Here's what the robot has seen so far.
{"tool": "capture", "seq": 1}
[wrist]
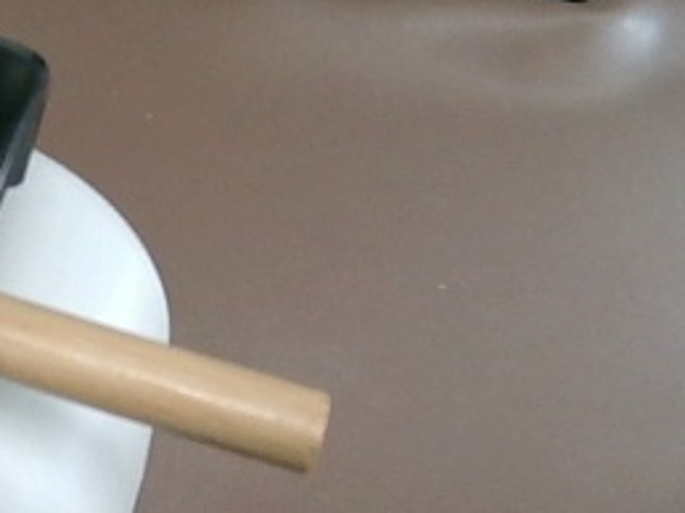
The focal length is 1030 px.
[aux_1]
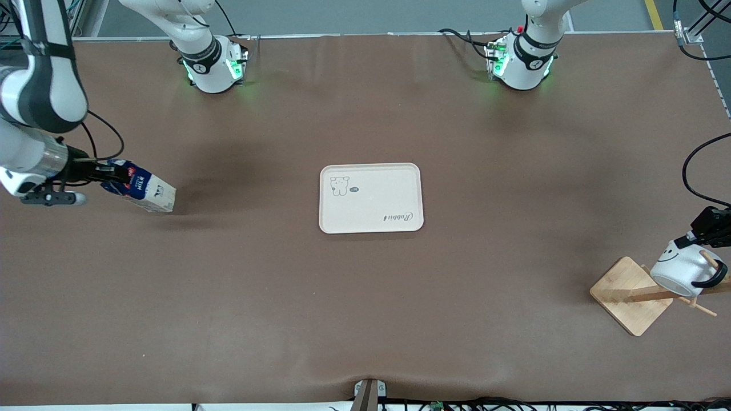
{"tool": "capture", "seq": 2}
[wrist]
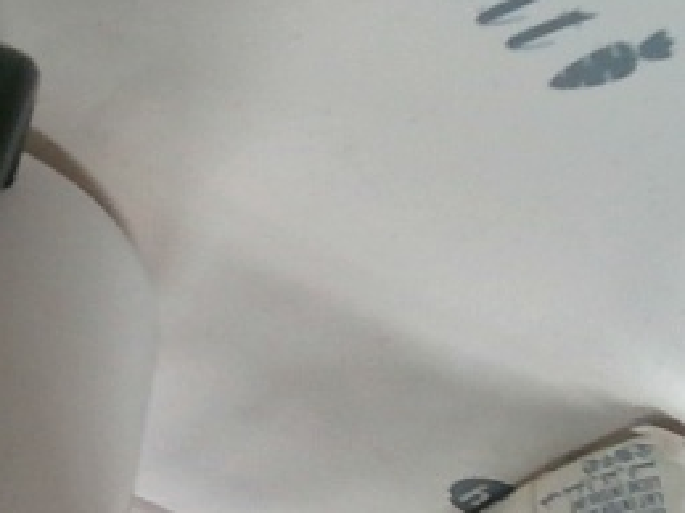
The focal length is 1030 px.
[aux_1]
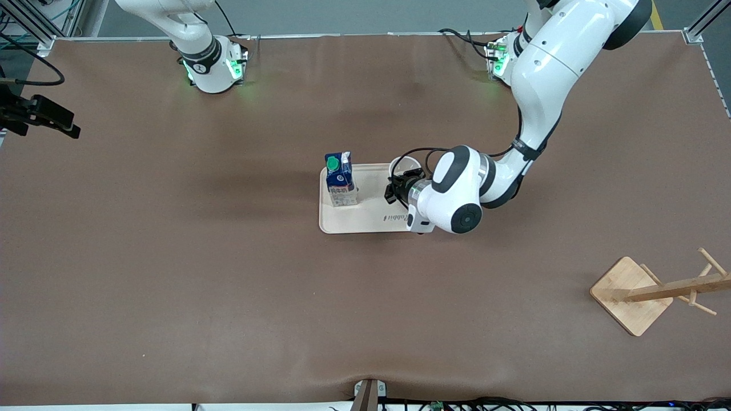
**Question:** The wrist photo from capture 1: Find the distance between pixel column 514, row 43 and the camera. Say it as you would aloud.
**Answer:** Eighty centimetres

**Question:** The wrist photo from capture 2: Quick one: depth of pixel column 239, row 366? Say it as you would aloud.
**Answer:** Twenty-two centimetres

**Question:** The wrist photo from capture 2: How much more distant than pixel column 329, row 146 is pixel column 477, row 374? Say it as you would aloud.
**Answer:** Five centimetres

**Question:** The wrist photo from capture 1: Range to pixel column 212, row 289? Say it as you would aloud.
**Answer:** Fifty-four centimetres

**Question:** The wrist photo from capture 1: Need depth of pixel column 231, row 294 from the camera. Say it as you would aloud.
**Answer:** Fifty-five centimetres

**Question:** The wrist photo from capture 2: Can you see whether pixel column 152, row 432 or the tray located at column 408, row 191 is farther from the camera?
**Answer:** Pixel column 152, row 432

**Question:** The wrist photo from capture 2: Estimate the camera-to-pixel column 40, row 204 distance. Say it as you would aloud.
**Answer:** Sixteen centimetres

